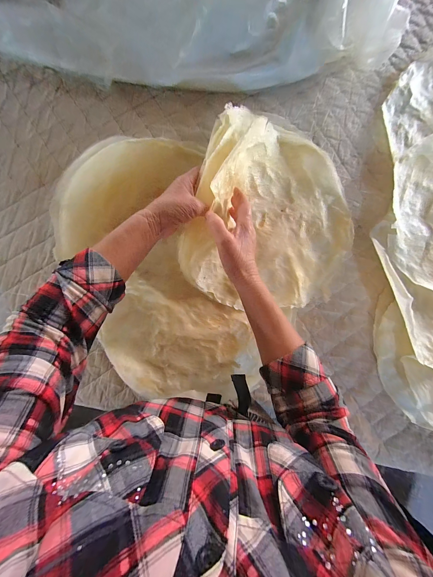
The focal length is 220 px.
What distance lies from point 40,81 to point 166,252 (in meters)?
0.404

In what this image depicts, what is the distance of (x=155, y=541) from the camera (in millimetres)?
128

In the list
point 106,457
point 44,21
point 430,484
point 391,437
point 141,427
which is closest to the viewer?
point 106,457

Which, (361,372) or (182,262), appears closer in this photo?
(182,262)

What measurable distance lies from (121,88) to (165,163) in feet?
0.531

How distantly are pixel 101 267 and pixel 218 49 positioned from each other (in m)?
0.473

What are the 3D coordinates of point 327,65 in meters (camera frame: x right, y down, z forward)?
(0.237, -0.477, 0.466)

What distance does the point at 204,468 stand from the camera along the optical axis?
0.185 metres

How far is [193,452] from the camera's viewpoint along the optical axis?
0.204 meters

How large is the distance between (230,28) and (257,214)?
336 millimetres

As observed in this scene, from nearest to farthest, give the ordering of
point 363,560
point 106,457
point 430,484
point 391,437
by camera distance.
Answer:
point 363,560, point 106,457, point 391,437, point 430,484

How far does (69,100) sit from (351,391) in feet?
2.693

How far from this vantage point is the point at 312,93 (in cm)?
46.6

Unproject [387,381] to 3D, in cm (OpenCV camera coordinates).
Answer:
(36.6, 20.0, 47.0)

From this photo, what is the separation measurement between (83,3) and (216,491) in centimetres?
70.0

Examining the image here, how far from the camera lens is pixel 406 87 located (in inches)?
18.25

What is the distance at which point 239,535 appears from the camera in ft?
0.465

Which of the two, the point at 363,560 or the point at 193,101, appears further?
the point at 193,101

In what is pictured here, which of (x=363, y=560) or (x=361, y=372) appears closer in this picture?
(x=363, y=560)

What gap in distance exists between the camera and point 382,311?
469mm

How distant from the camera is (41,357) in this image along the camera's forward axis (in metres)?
0.218

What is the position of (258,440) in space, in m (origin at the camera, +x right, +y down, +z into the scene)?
(0.047, 0.171, 0.246)

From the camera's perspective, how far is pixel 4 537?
12.6cm
